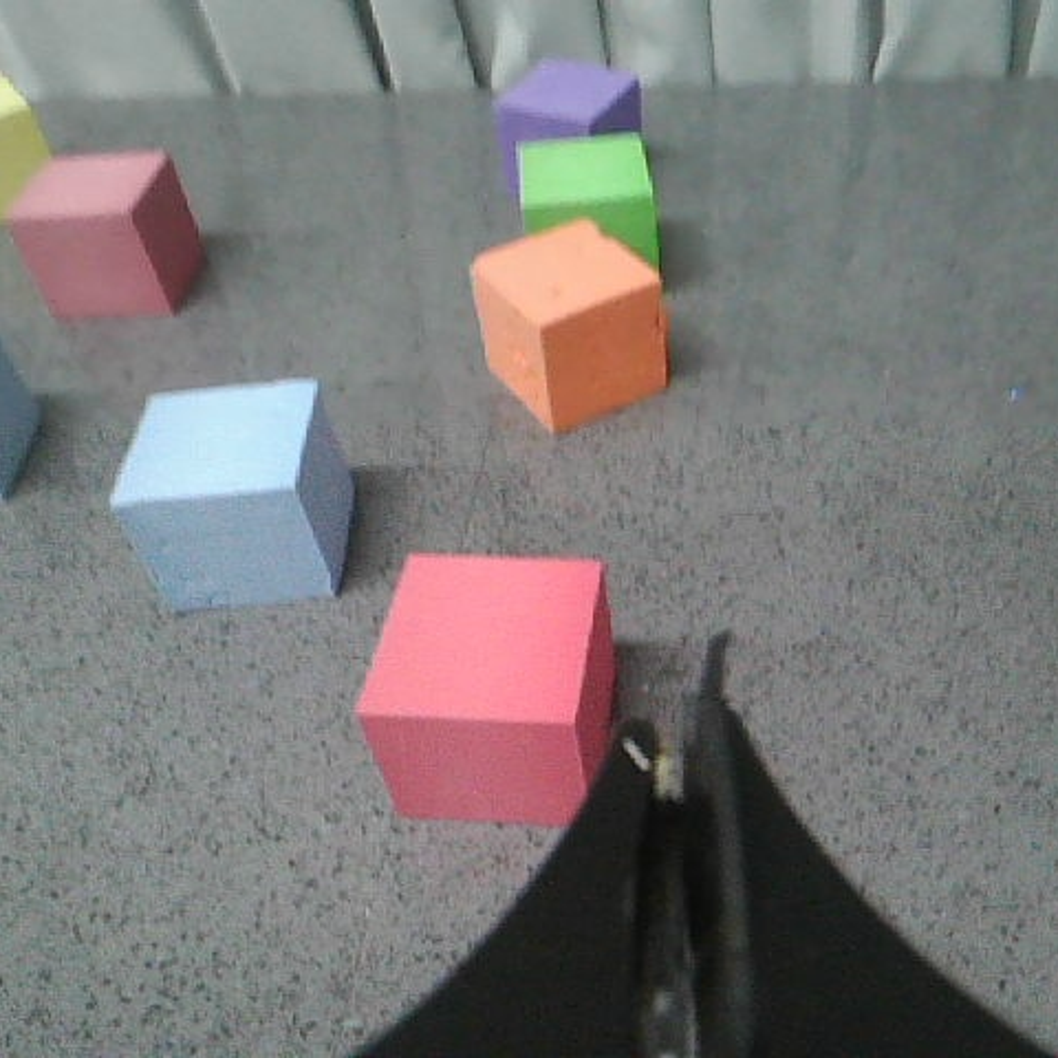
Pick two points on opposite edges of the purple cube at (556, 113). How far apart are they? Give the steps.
True size ≈ 7.9 cm
Edge pixels: (500, 144), (629, 75)
Apparent size = √((629 - 500)² + (144 - 75)²) = 146 px
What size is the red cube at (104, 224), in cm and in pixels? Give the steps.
True size ≈ 7.9 cm
Edge pixels: (101, 155), (110, 316)
Apparent size = √((110 - 101)² + (316 - 155)²) = 161 px
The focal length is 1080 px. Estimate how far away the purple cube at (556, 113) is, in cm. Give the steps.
Depth = focal length × true size / apparent size = 1080 × 7.9 / 146 = 58.4 cm
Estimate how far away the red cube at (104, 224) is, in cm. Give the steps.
Depth = focal length × true size / apparent size = 1080 × 7.9 / 161 = 53.0 cm
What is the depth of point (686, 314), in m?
0.53
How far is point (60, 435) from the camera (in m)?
0.48
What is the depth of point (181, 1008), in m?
0.30
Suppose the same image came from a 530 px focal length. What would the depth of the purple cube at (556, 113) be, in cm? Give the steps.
Depth = focal length × true size / apparent size = 530 × 7.9 / 146 = 28.7 cm
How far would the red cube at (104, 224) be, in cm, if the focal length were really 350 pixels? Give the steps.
Depth = focal length × true size / apparent size = 350 × 7.9 / 161 = 17.2 cm
